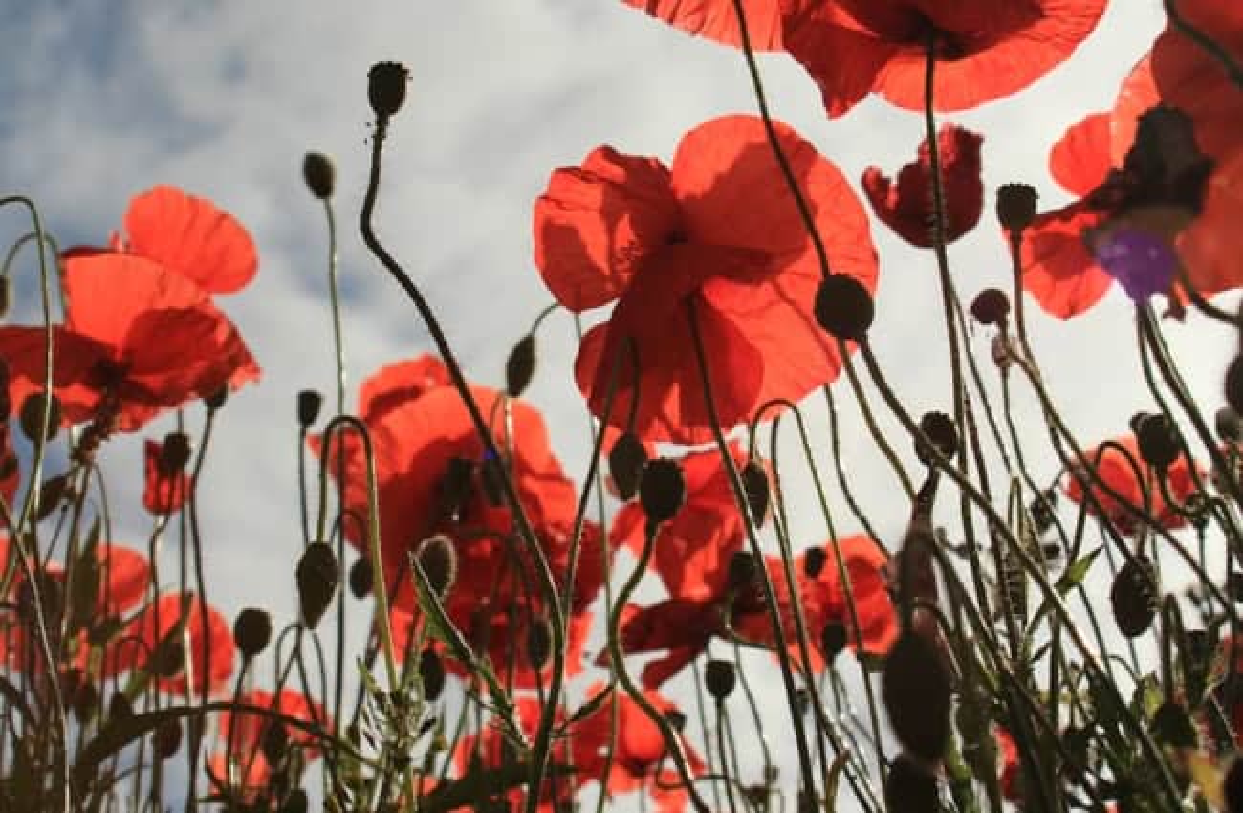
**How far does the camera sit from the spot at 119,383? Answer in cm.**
66 cm.

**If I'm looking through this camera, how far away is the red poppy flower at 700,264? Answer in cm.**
47 cm.

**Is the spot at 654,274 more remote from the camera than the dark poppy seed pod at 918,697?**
Yes.

